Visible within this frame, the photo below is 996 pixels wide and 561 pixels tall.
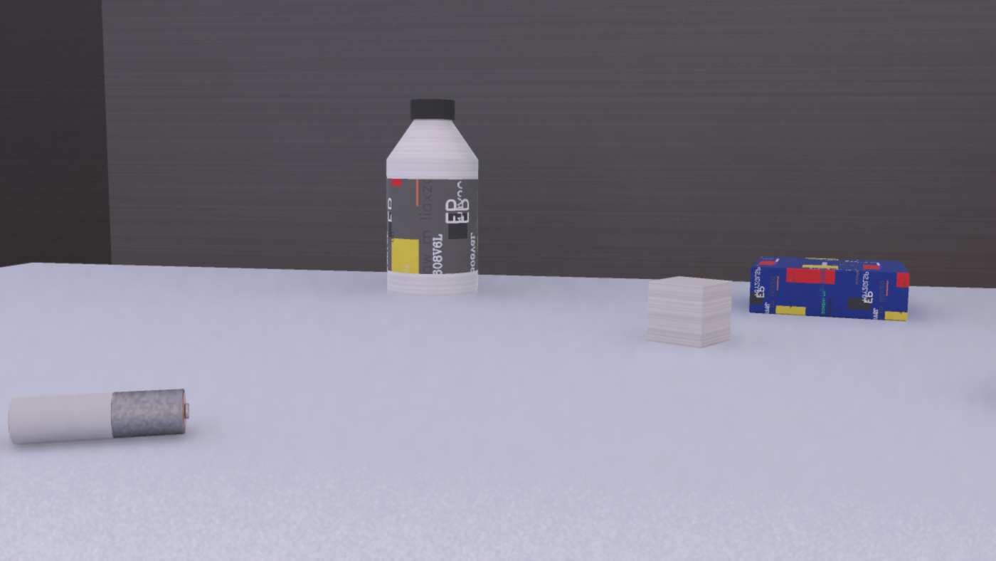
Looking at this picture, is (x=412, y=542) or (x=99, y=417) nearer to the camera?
(x=412, y=542)

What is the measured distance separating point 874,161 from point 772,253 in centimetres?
11.7

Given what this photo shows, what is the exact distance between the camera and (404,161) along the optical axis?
63.2cm

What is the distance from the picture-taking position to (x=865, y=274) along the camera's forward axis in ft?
1.821

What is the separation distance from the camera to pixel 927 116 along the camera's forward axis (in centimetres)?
83.5

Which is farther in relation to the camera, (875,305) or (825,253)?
(825,253)

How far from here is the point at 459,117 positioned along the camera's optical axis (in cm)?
90.2

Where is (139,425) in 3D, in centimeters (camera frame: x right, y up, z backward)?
(-11.0, -4.5, -30.0)

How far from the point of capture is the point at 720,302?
1.556 ft

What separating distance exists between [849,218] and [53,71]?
49.43 inches

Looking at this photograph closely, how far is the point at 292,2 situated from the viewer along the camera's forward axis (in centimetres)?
91.6

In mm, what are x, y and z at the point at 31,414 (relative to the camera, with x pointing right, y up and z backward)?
(-140, -40, -292)

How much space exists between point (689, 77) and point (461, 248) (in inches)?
13.22

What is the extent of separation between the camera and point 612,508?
0.804ft

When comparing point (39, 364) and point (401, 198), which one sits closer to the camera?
point (39, 364)

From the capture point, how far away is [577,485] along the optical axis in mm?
263
